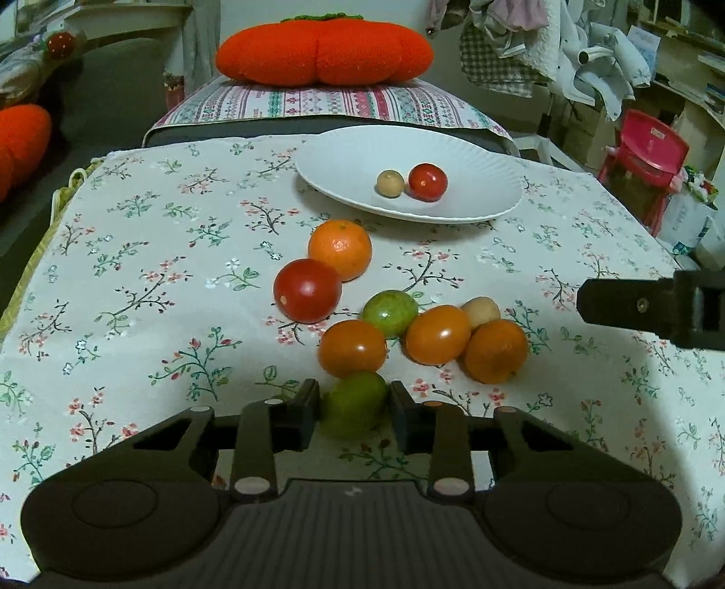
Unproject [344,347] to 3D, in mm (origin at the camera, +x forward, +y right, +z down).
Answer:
(165, -4, 18)

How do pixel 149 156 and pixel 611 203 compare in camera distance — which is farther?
pixel 611 203

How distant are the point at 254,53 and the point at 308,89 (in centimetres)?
10.1

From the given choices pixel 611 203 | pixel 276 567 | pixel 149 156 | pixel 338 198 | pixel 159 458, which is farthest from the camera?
pixel 611 203

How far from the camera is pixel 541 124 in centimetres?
117.2

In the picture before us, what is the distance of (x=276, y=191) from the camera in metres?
0.304

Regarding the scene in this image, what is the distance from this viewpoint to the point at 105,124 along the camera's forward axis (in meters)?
0.347

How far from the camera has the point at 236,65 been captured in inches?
15.19

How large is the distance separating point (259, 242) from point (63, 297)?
0.169 m

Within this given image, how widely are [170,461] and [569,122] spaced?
7.868ft

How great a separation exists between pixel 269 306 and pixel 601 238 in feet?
1.226

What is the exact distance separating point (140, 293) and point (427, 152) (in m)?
0.319

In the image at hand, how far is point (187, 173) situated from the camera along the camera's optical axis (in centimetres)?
31.9

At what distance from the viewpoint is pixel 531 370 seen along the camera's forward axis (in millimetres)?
182

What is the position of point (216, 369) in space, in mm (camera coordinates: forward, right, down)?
(172, -73, 32)

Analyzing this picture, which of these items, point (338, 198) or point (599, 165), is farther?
point (599, 165)

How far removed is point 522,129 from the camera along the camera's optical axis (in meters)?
1.666

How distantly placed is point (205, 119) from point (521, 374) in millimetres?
455

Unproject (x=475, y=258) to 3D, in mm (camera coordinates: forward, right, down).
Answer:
(251, 97, -41)

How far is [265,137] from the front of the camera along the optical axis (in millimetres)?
377

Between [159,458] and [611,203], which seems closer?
[159,458]

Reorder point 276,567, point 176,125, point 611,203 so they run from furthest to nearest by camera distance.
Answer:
point 611,203 → point 176,125 → point 276,567

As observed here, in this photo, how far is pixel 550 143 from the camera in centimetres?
119.2
